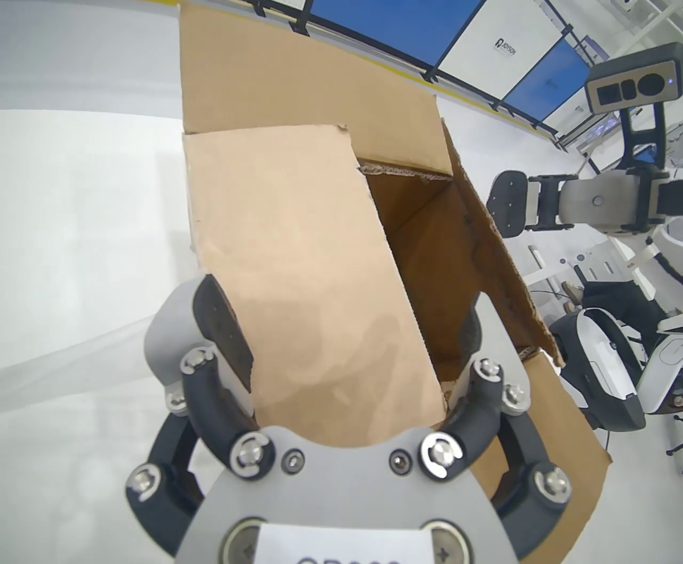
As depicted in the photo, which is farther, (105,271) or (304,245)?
(105,271)

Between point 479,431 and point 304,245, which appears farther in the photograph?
point 304,245

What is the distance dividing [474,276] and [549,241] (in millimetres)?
2753

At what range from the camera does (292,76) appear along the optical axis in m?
0.22

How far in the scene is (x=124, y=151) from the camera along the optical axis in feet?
1.01

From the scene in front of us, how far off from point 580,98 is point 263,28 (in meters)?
5.52

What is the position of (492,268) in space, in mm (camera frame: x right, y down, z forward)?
(169, -17, 297)

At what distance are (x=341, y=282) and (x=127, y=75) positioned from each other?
1591 mm

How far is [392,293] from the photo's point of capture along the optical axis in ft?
0.56

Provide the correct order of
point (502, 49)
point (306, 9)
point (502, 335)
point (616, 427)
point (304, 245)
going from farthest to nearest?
point (502, 49) → point (306, 9) → point (616, 427) → point (304, 245) → point (502, 335)

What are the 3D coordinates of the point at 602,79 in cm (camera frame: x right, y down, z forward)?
(20.4, -16.4, 17.8)

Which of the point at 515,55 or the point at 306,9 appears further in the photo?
the point at 515,55

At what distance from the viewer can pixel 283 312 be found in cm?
14.7

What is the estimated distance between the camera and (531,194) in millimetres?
215

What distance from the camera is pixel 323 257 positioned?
0.546 feet

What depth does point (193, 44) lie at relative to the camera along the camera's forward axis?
179mm

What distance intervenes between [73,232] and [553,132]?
6061 mm

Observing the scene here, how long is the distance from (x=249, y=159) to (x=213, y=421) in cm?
16.9

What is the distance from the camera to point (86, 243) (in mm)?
253

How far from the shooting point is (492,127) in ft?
9.58

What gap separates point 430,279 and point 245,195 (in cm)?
28.8

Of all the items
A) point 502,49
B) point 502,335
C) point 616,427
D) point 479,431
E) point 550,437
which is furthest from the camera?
point 502,49

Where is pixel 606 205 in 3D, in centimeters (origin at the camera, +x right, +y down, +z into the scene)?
(21.0, -6.3, 19.2)
